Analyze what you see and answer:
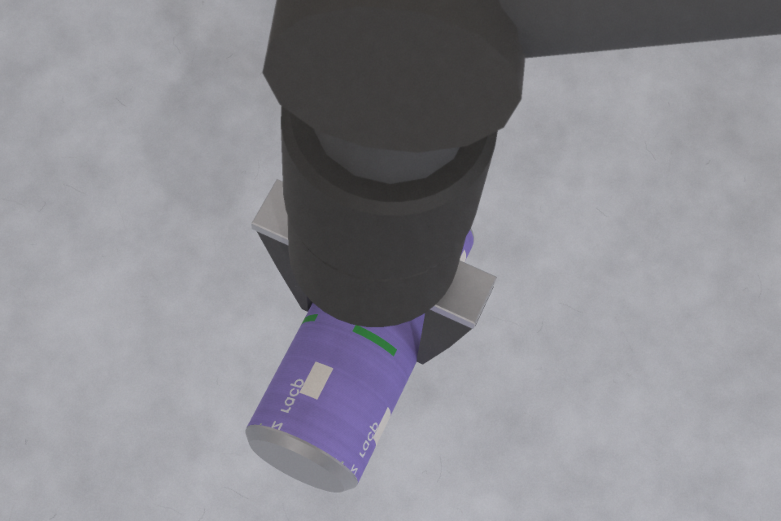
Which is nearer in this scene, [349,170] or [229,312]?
[349,170]

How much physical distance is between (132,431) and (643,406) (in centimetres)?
35.1

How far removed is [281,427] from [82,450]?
1.260ft

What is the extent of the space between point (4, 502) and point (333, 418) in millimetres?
412

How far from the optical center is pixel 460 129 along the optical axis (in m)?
0.324

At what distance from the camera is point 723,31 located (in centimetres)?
29.4

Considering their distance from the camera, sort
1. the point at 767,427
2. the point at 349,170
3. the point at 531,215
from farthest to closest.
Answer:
the point at 531,215 > the point at 767,427 > the point at 349,170

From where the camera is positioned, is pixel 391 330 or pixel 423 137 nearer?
pixel 423 137

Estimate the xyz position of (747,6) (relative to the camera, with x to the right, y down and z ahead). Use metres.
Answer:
(0.080, -0.057, 0.283)

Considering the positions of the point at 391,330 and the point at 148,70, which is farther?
the point at 148,70

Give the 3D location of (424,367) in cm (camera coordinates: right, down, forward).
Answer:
(2.4, 7.5, 88.3)

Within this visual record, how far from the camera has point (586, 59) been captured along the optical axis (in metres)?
0.990

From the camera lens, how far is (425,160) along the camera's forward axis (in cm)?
37.0

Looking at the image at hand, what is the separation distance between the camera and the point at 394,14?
0.283 m

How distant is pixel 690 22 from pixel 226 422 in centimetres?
62.7

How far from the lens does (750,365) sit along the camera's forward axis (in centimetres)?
88.1

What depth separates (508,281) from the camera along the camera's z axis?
91.0 cm

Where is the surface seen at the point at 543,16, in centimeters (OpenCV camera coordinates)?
(3.6, -5.7, 29.6)

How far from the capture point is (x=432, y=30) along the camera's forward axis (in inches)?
11.30

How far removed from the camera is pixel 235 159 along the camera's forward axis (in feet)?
3.133

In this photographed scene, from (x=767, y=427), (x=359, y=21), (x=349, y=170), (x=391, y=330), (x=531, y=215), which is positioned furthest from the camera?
(x=531, y=215)

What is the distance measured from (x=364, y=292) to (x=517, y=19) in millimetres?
159

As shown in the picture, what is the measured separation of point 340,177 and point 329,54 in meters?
0.081
